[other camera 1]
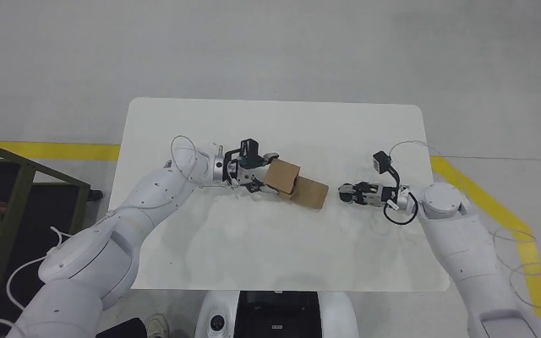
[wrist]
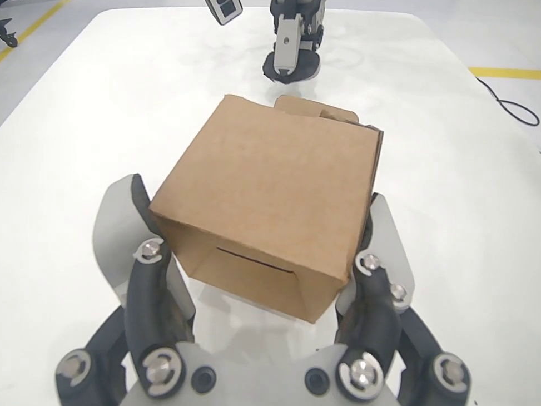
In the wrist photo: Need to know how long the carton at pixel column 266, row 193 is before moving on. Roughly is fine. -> 11 cm
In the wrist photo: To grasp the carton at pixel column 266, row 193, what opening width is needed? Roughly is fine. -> 8 cm
